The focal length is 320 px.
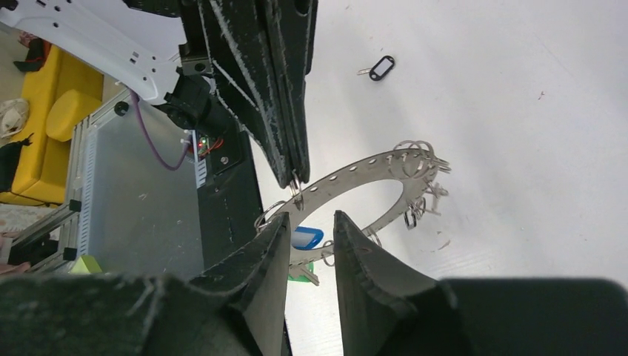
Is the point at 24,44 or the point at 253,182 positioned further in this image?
the point at 24,44

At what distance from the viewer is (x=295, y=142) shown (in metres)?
0.151

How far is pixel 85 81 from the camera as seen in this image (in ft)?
8.066

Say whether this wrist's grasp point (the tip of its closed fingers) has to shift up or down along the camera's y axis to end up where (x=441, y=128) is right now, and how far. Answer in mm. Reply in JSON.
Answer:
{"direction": "up", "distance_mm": 87}

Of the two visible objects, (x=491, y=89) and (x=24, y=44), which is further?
(x=24, y=44)

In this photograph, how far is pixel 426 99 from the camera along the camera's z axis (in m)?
0.448

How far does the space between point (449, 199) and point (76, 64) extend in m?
3.033

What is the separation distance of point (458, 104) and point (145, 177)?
631 millimetres

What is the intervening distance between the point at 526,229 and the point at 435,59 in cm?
26.3

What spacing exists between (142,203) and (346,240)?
675mm

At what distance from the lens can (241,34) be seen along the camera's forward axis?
0.448 feet

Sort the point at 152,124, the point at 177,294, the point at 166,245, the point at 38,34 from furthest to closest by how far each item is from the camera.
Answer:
the point at 152,124, the point at 166,245, the point at 38,34, the point at 177,294

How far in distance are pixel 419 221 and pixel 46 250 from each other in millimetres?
896

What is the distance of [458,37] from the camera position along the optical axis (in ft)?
1.498

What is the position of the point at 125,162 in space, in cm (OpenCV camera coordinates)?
(-44.7, -4.2, 75.1)

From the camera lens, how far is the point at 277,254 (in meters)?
0.101

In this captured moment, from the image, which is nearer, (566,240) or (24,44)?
(566,240)

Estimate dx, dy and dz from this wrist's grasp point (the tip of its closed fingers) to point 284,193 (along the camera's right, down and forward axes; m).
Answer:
(-0.046, 0.002, 0.358)

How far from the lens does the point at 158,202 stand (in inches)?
25.47

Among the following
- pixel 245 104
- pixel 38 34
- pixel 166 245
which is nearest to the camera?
pixel 245 104

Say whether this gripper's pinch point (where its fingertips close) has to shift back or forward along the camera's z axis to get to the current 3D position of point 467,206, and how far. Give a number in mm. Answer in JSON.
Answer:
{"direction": "forward", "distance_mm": 229}

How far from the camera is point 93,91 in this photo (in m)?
2.473

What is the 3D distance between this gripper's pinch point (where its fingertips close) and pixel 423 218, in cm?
28.4

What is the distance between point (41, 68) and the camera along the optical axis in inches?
96.05

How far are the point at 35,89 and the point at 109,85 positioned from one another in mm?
484

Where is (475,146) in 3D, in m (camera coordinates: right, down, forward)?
(0.200, -0.043, 0.397)

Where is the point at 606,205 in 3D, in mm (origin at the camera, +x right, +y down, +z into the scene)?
(294, 24, 319)
